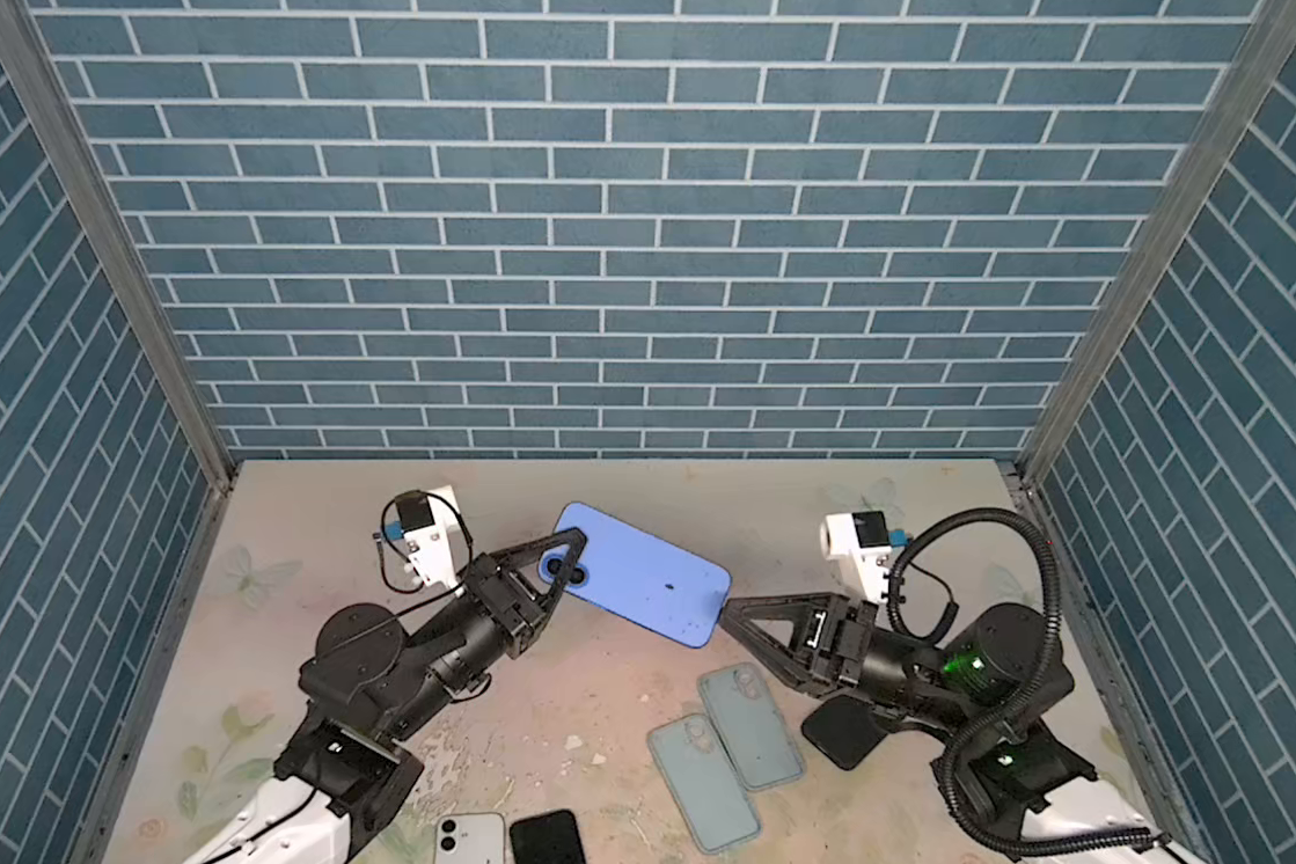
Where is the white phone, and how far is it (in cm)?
(468, 851), 88.4 cm
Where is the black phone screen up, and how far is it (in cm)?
(549, 854), 89.3 cm
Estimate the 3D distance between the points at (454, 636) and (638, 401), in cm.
65.0
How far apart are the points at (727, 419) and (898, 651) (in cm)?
64.2
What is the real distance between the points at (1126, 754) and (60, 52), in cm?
135.3
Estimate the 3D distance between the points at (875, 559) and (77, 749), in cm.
86.2
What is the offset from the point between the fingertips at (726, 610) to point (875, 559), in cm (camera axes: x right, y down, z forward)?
11.9, -3.9, 1.2
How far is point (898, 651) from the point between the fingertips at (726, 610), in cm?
12.8
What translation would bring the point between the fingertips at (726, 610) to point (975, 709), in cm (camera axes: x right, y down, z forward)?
15.6, 6.0, -8.2
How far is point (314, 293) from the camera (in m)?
1.051
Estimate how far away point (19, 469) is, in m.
0.834
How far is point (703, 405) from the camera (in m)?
1.189
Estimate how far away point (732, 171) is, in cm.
93.5
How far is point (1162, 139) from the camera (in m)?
0.915
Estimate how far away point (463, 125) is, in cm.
89.3
